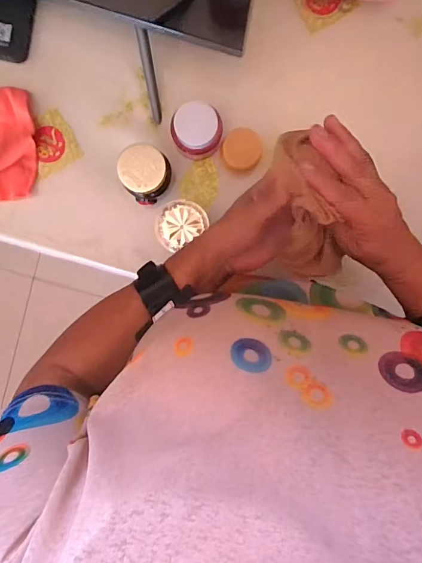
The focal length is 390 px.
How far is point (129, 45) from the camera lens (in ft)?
1.71

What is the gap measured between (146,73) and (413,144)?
0.52 metres

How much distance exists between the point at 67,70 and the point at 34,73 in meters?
0.04

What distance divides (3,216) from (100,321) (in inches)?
10.76

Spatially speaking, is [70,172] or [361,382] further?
[70,172]

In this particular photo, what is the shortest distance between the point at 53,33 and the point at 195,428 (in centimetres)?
54.0

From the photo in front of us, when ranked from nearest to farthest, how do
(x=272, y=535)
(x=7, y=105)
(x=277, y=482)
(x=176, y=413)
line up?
(x=272, y=535), (x=277, y=482), (x=176, y=413), (x=7, y=105)

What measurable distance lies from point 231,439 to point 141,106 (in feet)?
1.53

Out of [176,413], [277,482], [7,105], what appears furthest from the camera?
[7,105]

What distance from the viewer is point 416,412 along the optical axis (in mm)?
235

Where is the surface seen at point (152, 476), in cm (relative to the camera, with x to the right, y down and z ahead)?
(-3.0, 9.9, 19.9)

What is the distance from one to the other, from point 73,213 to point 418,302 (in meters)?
0.43

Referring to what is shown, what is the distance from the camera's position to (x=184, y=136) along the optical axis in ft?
1.60

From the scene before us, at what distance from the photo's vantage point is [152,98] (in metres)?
0.52

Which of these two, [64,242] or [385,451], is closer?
[385,451]

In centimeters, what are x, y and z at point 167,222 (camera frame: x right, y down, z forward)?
(-5.5, -7.5, 49.8)

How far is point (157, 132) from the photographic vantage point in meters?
0.54

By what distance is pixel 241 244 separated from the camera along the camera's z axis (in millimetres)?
375

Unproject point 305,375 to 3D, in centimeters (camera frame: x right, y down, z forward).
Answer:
(6.0, 5.9, 24.7)

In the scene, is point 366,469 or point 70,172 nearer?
point 366,469

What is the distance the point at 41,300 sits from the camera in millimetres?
1400

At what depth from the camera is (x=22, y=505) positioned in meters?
0.22

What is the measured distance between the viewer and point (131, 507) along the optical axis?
0.603 ft
